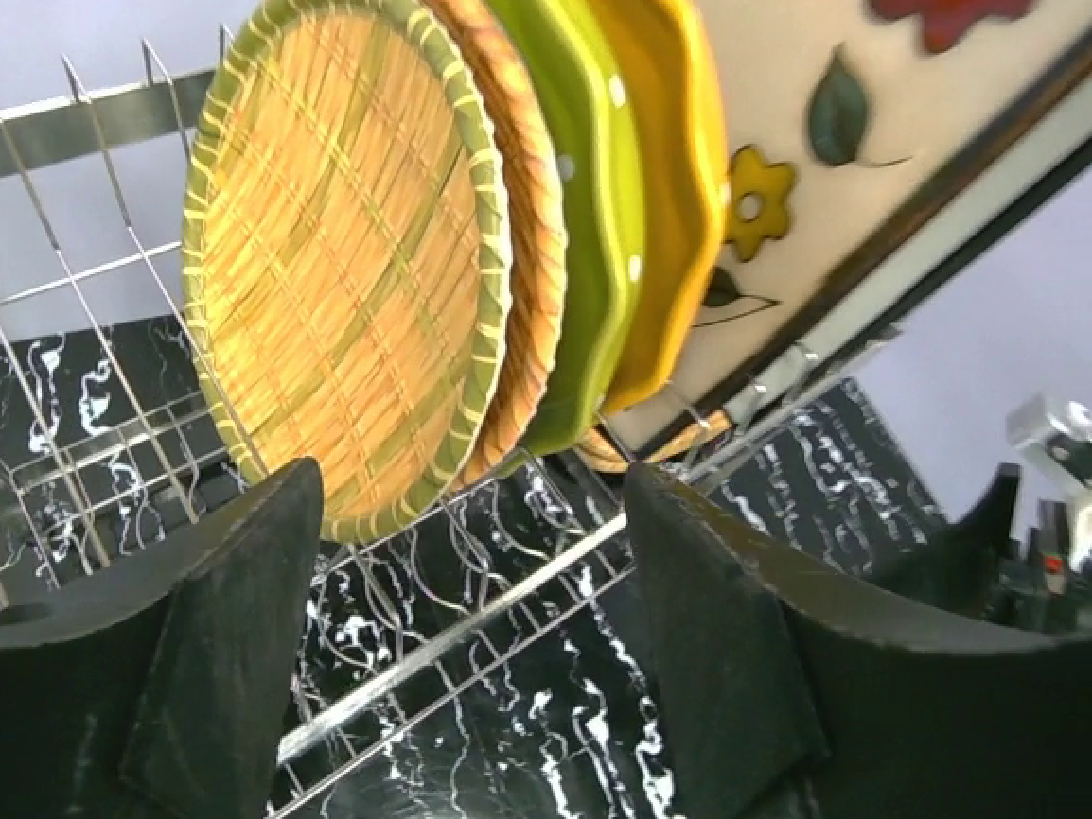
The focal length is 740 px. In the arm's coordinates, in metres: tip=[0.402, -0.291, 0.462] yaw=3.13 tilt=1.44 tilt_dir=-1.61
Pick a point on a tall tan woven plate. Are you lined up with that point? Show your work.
Tall tan woven plate: at (349, 248)
Going straight down, the gripper lands at: (346, 736)
Offset right in the image ≈ -0.034 m
Offset up in the image ≈ 0.105 m
Image right, in the arm's axes = (cos(yaw), sin(yaw)) = (cos(3.13), sin(3.13)) = (-1.000, 0.012)
Image up, in the arm's axes = (-sin(yaw), cos(yaw)) = (-0.012, -1.000)
Move = offset right × image right + offset up × image up = -0.034 × (-1.000, 0.012) + 0.105 × (-0.012, -1.000) = (0.033, -0.105) m
Target = tip + move = (0.402, -0.291) + (0.033, -0.105) = (0.435, -0.396) m
Distance to move = √(0.033² + (-0.105)²) = 0.110 m
Lined up (within 0.02 m)? 0.110 ≥ 0.02, so no
